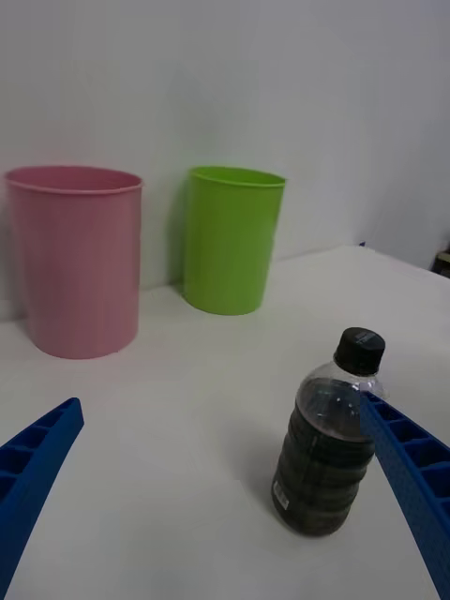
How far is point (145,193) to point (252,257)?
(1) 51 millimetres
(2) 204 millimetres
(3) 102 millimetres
(2)
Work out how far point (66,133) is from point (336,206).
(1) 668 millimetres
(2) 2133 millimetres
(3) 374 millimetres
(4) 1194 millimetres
(1)
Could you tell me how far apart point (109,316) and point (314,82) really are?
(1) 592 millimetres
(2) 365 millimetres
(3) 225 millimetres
(1)
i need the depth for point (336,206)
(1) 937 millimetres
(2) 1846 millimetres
(1)
